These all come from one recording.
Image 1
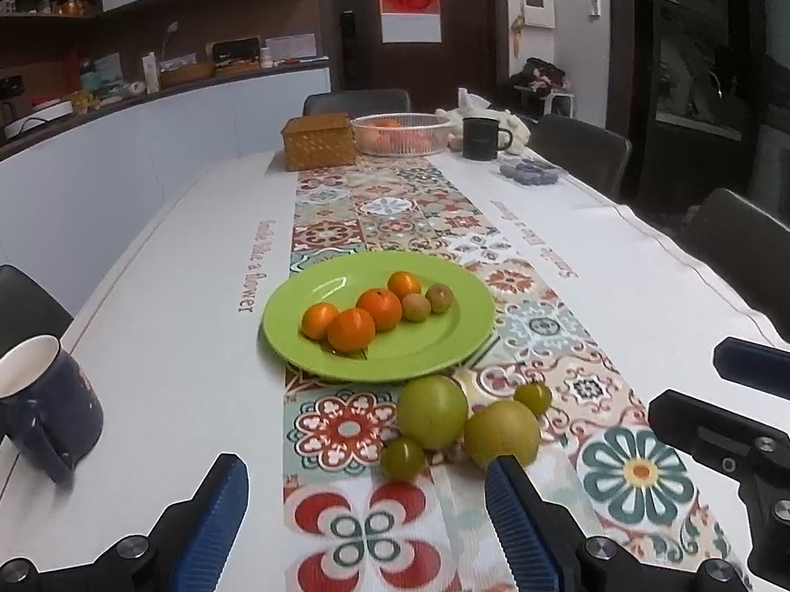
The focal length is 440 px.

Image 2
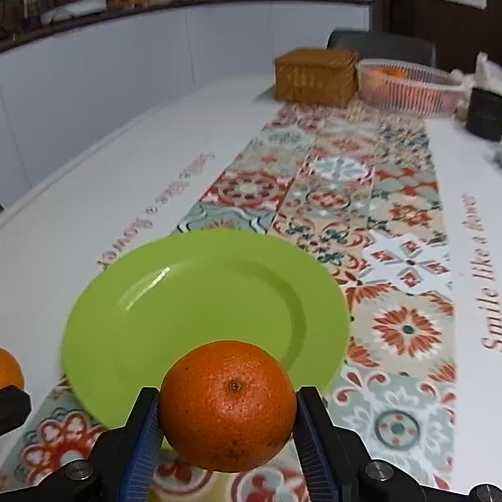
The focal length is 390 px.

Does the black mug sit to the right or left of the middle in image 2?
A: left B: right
B
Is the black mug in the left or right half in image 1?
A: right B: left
B
